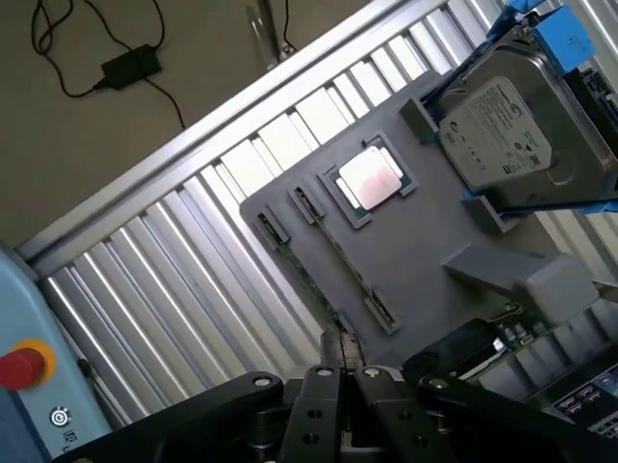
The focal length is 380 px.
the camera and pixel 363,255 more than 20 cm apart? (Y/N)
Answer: Y
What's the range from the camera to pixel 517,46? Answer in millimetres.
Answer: Somewhere near 185 mm.
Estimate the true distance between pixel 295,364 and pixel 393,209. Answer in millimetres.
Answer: Around 161 mm.
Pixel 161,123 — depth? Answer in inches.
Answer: It's roughly 46.1 in from the lens.
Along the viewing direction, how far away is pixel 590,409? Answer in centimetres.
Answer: The camera is 29.4 cm from pixel 590,409.
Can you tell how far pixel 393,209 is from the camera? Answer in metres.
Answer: 0.325 m or so.
